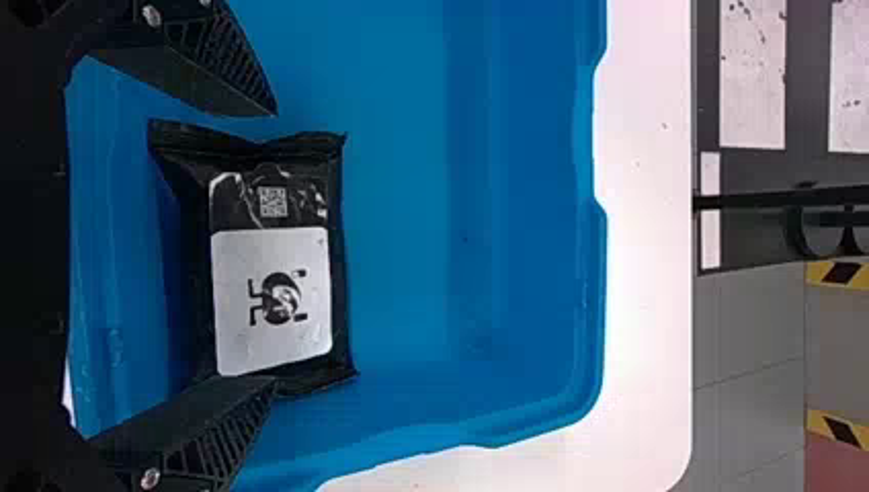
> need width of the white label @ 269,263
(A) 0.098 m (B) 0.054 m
B
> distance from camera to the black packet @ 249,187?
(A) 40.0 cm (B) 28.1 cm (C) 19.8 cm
C
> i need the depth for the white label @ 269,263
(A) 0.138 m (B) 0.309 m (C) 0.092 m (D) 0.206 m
D
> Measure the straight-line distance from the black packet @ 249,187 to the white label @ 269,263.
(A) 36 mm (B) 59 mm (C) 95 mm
A
